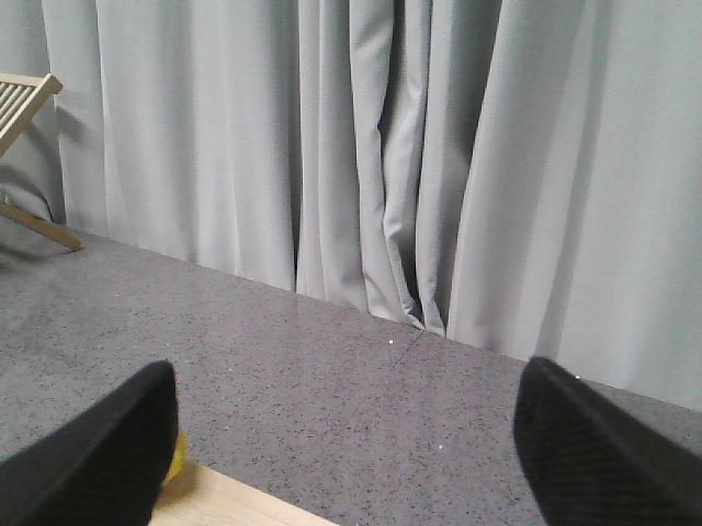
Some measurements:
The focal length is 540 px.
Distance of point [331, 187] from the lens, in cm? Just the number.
67.6

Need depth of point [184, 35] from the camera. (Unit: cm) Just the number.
76.5

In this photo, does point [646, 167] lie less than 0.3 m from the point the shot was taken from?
No

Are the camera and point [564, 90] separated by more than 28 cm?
Yes

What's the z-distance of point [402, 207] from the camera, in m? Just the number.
0.629

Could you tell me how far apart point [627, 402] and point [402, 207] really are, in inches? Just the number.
12.6

